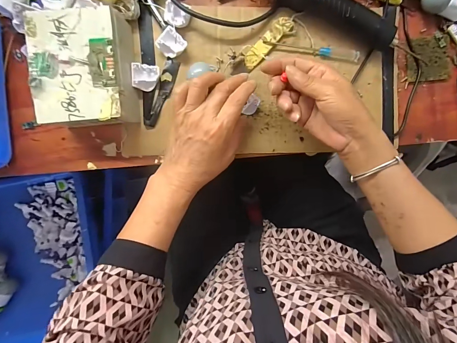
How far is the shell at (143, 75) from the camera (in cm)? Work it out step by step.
Edge pixels: (146, 64), (146, 92)
Actual size ≈ 3.5 cm
Apparent size = 92 − 64 = 28 px
Focal length ≈ 270 px
Depth = focal length × actual size ÷ apparent size = 270 × 3.5 ÷ 28 = 33.8 cm
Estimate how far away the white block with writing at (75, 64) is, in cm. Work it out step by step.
Edge pixels: (82, 7), (82, 125)
Actual size ≈ 13.7 cm
Apparent size = 125 − 7 = 118 px
Depth = focal length × actual size ÷ apparent size = 270 × 13.7 ÷ 118 = 31.3 cm
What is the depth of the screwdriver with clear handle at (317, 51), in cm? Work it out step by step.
Edge pixels: (264, 43), (360, 57)
Actual size ≈ 12.7 cm
Apparent size = √((360 − 264)² + (57 − 43)²) = 97 px
Depth = focal length × actual size ÷ apparent size = 270 × 12.7 ÷ 97 = 35.4 cm
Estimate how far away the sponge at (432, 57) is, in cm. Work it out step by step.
Edge pixels: (437, 32), (437, 81)
Actual size ≈ 6.7 cm
Apparent size = 81 − 32 = 49 px
Depth = focal length × actual size ÷ apparent size = 270 × 6.7 ÷ 49 = 36.9 cm
